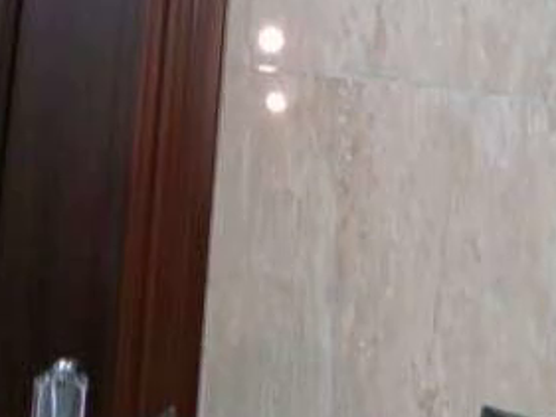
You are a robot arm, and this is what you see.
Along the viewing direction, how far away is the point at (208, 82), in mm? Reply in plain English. That's 413 mm.
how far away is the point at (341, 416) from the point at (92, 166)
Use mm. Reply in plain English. I'd say 252 mm.
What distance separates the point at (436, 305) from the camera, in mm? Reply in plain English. Depth: 419 mm.
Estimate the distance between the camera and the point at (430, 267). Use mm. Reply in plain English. Somewhere near 422 mm.
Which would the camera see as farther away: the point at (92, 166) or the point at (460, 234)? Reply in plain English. The point at (92, 166).
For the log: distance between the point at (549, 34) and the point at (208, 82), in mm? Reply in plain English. Around 234 mm, point to point.
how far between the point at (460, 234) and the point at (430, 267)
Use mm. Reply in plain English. Around 26 mm.
